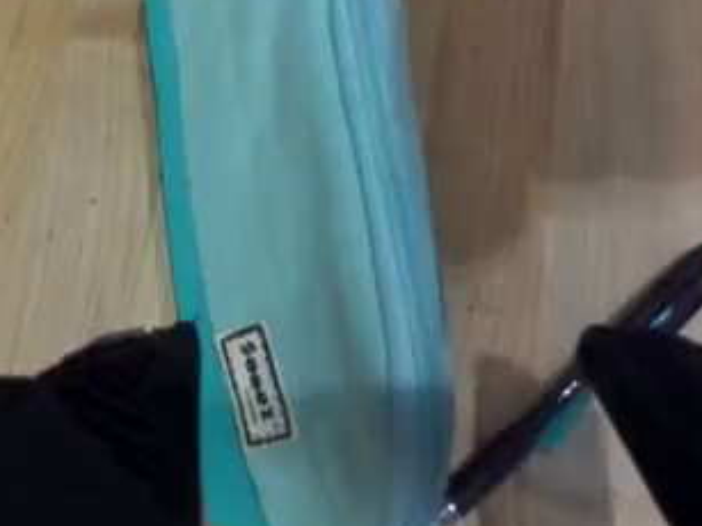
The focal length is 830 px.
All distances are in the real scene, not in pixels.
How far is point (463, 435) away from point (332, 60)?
0.135 metres

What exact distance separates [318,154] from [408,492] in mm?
84

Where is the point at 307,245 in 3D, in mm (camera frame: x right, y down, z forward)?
(-11, -4, 215)

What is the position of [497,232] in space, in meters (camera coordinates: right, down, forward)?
(0.050, -0.011, 0.306)

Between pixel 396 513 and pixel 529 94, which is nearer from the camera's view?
pixel 396 513

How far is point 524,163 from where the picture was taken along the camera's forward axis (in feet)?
1.035

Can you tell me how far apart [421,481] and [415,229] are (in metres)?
0.057

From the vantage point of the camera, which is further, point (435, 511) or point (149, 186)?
point (149, 186)

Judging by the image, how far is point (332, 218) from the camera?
8.18 inches

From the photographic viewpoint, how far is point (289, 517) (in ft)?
0.735

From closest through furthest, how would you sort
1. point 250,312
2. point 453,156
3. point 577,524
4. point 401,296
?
1. point 401,296
2. point 250,312
3. point 577,524
4. point 453,156

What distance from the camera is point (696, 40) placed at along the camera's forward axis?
342mm

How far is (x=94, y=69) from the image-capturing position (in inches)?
11.74

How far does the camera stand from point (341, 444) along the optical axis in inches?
8.13

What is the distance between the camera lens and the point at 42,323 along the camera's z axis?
268 mm

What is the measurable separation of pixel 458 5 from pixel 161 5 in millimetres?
115

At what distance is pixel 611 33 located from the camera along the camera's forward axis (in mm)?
337

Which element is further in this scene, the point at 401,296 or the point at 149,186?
the point at 149,186

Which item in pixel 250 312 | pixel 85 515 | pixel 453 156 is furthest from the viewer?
pixel 453 156

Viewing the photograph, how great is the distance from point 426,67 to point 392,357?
16.0 cm

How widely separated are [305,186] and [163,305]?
8.8 cm

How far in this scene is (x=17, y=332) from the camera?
266 mm

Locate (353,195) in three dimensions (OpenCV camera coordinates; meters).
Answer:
(0.000, -0.016, 0.203)
